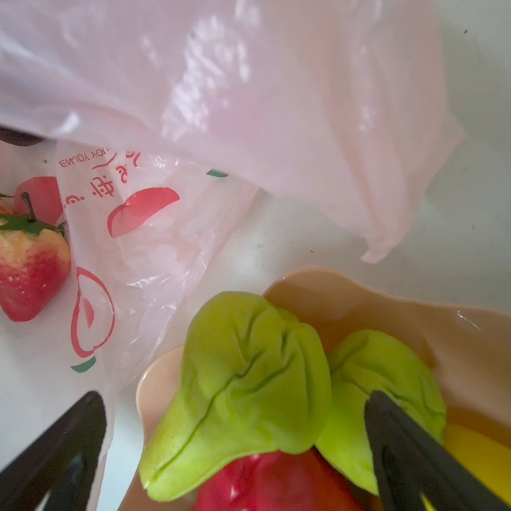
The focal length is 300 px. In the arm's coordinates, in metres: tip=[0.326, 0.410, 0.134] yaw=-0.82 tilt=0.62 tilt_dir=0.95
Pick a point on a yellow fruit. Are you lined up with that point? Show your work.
Yellow fruit: pixel (491, 463)
Going straight down, the gripper lands at: (236, 387)
Gap right in the picture ≈ 0.109 m
Gap up in the picture ≈ -0.037 m
Picture right, in the arm's axes = (cos(yaw), sin(yaw)) = (cos(-0.82), sin(-0.82)) = (0.682, -0.731)
Picture up, in the arm's axes = (-sin(yaw), cos(yaw)) = (0.731, 0.682)
Move = gap right × picture right + gap up × picture up = 0.109 × (0.682, -0.731) + (-0.037) × (0.731, 0.682) = (0.047, -0.105) m
Target = tip + move = (0.326, 0.410) + (0.047, -0.105) = (0.373, 0.305) m
Distance to move = √(0.047² + (-0.105)²) = 0.115 m
Lined up (within 0.02 m)? 0.115 ≥ 0.02, so no
